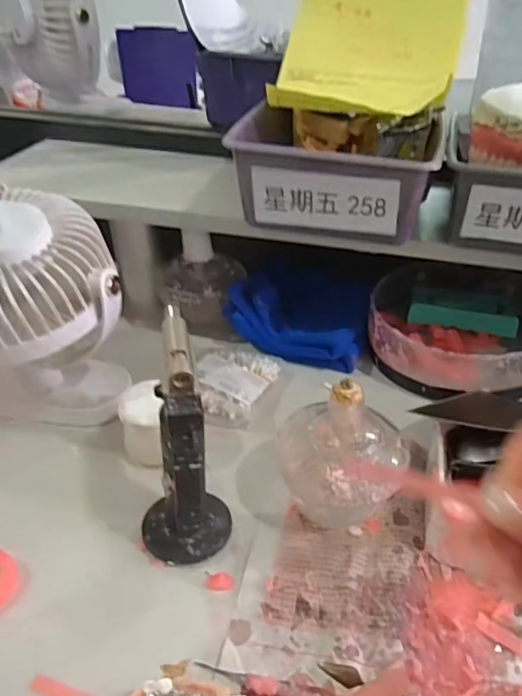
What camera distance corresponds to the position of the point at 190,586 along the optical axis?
336mm

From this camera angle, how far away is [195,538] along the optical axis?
1.161 ft

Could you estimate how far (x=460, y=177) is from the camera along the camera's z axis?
402 mm

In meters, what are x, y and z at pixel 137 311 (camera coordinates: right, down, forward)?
(-0.135, -0.038, 0.622)

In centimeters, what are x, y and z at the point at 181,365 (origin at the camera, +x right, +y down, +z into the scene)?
(-4.1, 1.1, 29.0)

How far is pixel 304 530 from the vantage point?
36.9 centimetres

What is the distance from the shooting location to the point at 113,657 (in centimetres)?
30.1

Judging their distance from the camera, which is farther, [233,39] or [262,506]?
[233,39]

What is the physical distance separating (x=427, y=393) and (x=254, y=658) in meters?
0.285

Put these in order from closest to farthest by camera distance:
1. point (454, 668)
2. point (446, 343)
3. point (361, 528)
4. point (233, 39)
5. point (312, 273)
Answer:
1. point (454, 668)
2. point (361, 528)
3. point (446, 343)
4. point (312, 273)
5. point (233, 39)

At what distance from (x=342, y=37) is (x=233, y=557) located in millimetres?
466

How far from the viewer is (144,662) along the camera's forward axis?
0.298 metres

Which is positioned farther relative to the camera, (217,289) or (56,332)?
(217,289)

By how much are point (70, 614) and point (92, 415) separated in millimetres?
179

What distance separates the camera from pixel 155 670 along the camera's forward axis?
0.967 ft

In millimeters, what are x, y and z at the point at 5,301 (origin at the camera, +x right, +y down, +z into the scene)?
(-168, -28, 378)

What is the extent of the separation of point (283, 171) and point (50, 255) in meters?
0.182

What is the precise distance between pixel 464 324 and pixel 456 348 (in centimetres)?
3.0

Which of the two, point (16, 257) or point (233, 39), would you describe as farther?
point (233, 39)

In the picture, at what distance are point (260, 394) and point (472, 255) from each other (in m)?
0.212

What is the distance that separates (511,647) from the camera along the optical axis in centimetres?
29.1

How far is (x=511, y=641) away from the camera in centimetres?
29.4

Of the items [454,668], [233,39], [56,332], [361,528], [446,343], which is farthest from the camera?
[233,39]
